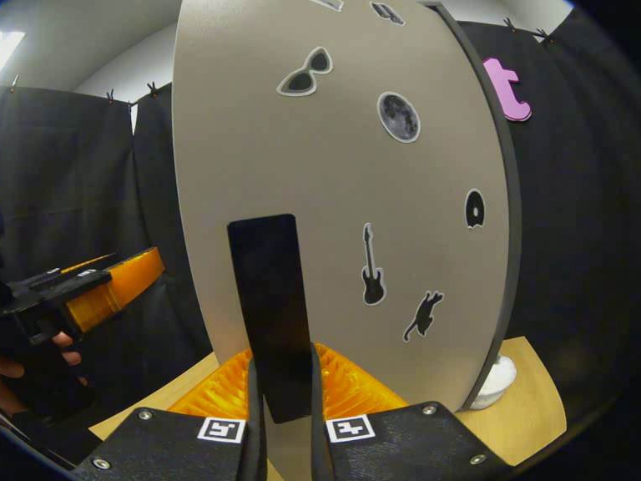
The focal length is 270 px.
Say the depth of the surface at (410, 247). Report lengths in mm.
164 mm
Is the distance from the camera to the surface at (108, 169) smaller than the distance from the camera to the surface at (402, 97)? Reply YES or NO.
NO
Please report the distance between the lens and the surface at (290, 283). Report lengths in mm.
137 mm
